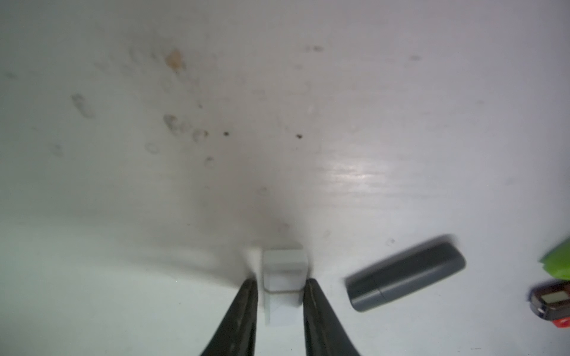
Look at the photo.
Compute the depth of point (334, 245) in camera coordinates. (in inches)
3.3 in

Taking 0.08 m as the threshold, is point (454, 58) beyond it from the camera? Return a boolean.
false

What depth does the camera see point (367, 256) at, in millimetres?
90 mm

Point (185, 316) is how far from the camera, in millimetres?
108 mm

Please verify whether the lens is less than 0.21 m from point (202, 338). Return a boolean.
true

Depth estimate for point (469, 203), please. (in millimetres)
74 mm

